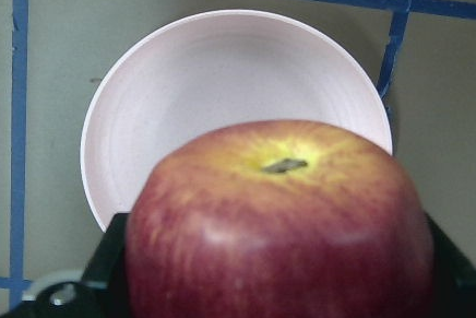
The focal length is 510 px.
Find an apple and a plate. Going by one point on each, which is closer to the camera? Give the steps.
Apple: pixel (280, 249), depth ≈ 10.7 cm
Plate: pixel (216, 69), depth ≈ 32.4 cm
Compare the depths: 10.7 < 32.4
Closer to the camera: apple
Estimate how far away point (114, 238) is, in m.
0.131
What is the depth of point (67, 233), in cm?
36.7
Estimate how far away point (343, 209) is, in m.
0.114
